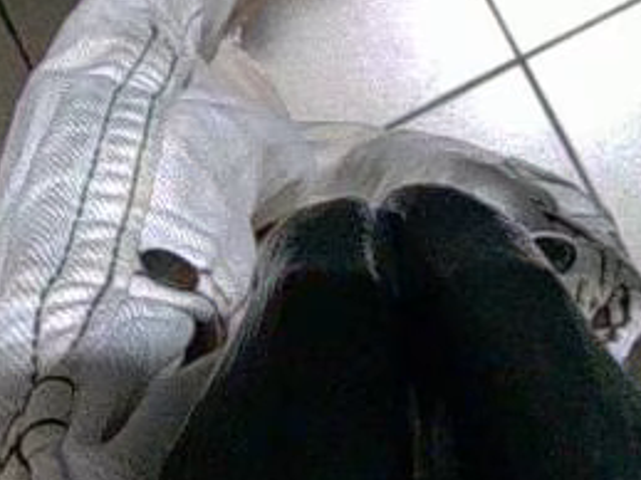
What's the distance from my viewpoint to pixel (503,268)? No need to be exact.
3in
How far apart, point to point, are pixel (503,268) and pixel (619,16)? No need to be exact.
23in
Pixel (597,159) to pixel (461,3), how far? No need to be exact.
5in
